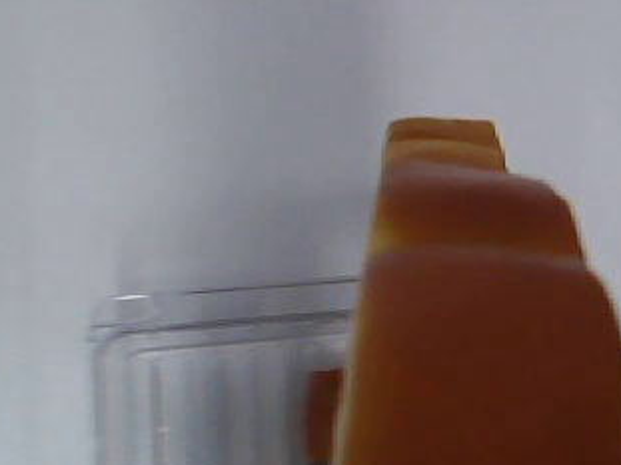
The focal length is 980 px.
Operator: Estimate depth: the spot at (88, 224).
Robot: 36.7 cm
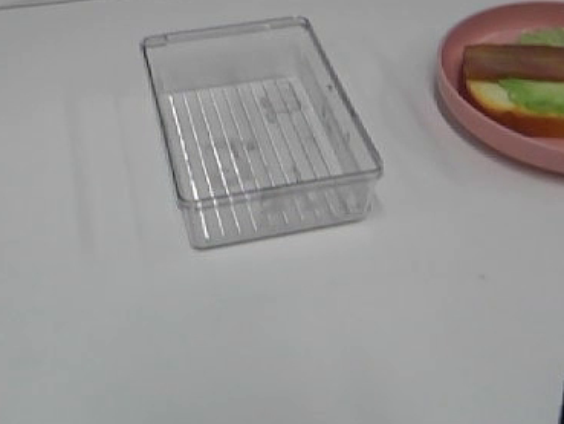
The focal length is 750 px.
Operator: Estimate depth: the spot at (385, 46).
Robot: 66.4 cm
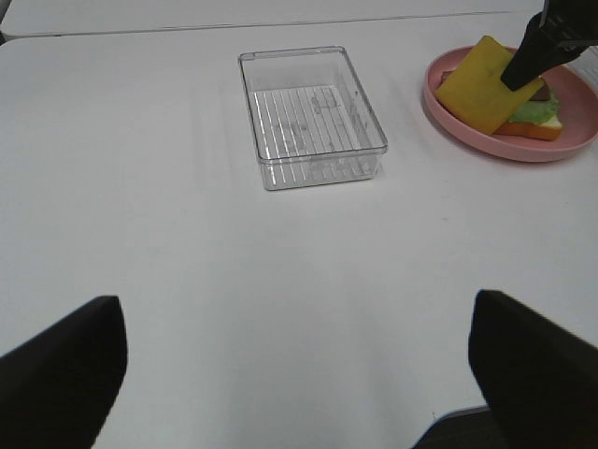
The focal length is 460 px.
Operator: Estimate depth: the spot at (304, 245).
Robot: 44.1 cm
